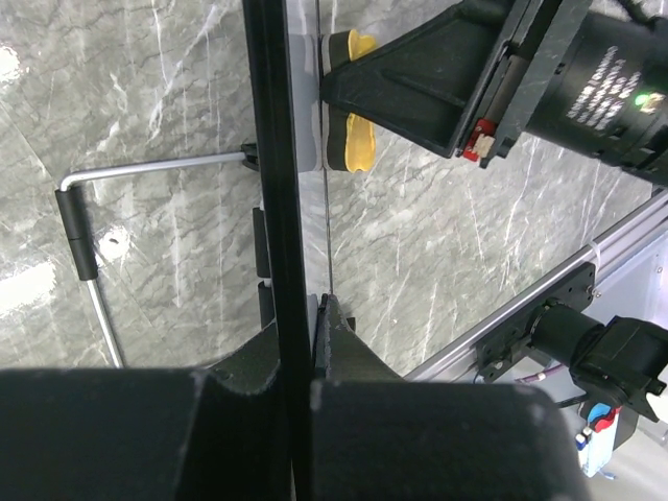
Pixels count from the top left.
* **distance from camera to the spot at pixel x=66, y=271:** 9.1 inches
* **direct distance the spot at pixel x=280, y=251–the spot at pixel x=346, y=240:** 9.8 inches
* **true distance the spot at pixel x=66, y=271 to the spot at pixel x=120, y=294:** 1.3 inches
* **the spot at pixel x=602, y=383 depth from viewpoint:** 15.5 inches
